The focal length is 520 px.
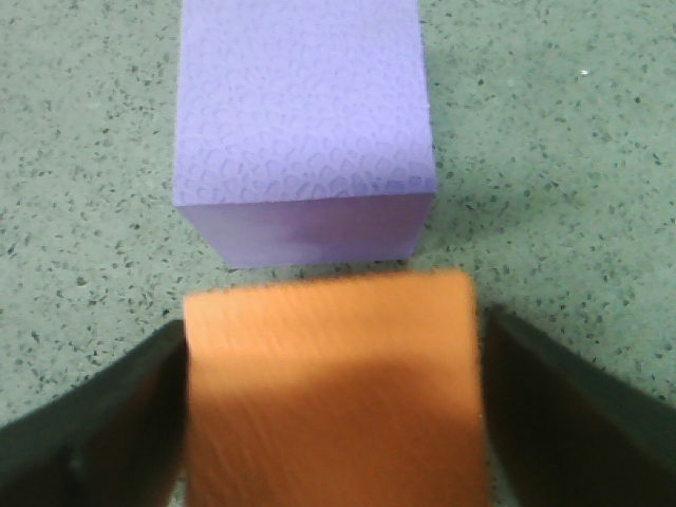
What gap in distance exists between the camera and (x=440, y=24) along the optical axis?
0.20 metres

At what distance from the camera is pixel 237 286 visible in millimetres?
171

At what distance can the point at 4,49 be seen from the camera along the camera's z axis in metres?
0.20

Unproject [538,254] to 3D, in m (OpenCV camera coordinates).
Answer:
(0.066, 0.008, 0.171)

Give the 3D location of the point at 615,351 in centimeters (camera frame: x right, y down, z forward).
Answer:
(8.5, 3.7, 16.1)

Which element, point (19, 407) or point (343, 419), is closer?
point (343, 419)

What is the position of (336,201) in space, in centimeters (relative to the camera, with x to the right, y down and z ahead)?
(-0.1, -0.7, 11.9)

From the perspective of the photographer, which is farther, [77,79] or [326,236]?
[77,79]

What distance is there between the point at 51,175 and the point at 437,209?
0.14 metres

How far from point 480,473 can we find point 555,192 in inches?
4.53

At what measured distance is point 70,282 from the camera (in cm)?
17.3

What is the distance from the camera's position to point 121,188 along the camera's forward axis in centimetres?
18.4

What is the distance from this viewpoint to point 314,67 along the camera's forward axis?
0.417 ft

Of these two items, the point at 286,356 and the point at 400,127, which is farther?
the point at 400,127

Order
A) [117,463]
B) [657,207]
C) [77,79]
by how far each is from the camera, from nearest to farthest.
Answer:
1. [117,463]
2. [657,207]
3. [77,79]

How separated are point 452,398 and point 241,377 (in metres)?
0.04

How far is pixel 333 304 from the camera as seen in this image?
0.10 metres

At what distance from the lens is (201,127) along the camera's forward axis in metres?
0.12

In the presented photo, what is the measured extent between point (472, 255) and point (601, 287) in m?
0.04

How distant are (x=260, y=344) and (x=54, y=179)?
132 millimetres

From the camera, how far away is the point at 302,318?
0.10 m

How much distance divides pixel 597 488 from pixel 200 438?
0.06m

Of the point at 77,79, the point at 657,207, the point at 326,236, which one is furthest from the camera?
the point at 77,79
